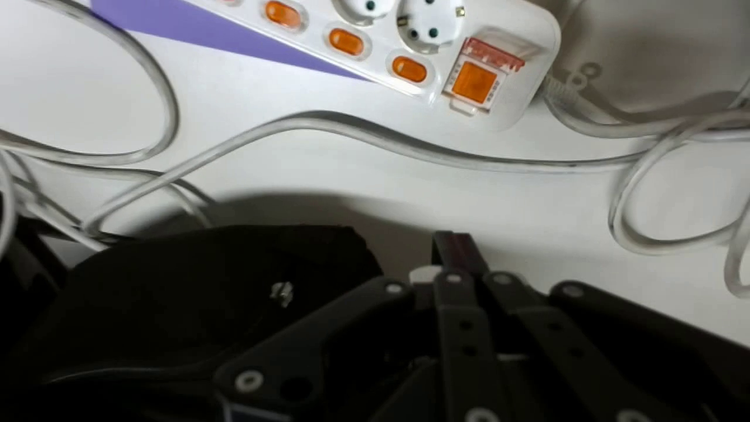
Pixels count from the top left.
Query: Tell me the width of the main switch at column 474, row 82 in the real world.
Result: 0.9 in
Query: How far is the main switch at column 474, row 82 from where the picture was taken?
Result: 10.4 in
